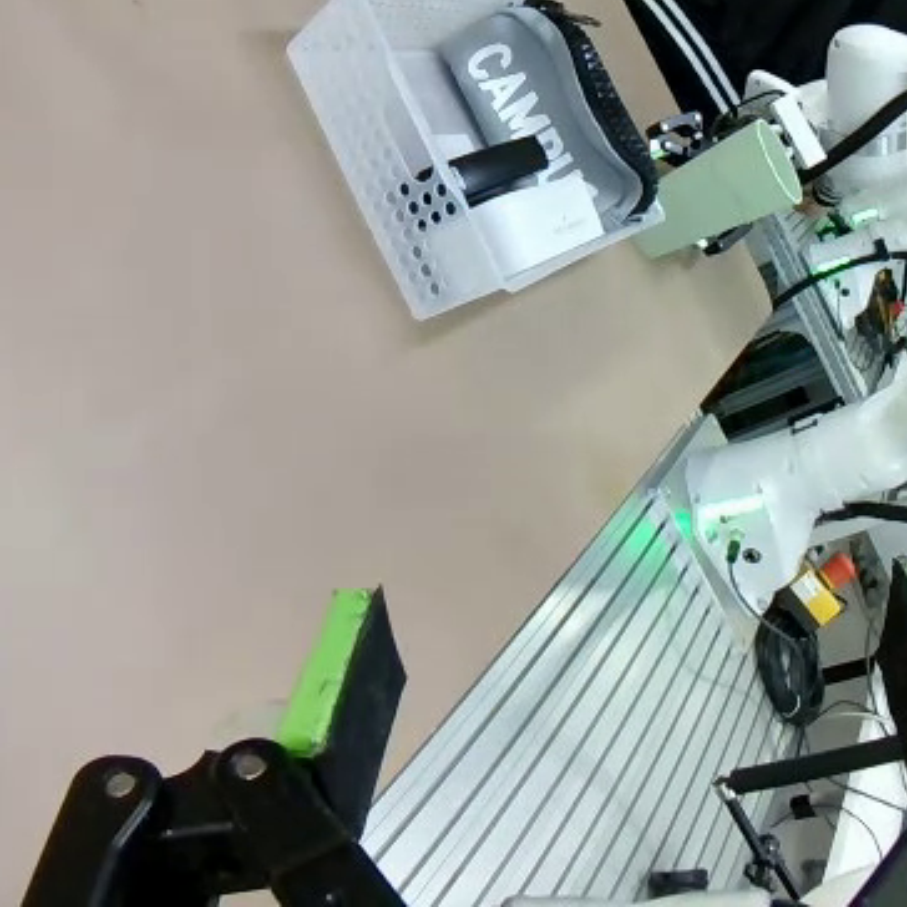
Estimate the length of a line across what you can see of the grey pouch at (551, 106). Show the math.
Physical span ≈ 18.7 cm
Endpoints: (503, 10), (612, 229)
Span in the image = √((612 - 503)² + (229 - 10)²) = 245 px
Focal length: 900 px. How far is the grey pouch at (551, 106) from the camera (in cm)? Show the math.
Depth = focal length · physical span / span in the image = 900 · 18.7 / 245 = 68.7 cm
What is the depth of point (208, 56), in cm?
47.3
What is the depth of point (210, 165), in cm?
44.8
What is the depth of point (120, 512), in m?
0.333
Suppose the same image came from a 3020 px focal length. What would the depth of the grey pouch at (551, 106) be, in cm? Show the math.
Depth = focal length · physical span / span in the image = 3020 · 18.7 / 245 = 230.5 cm
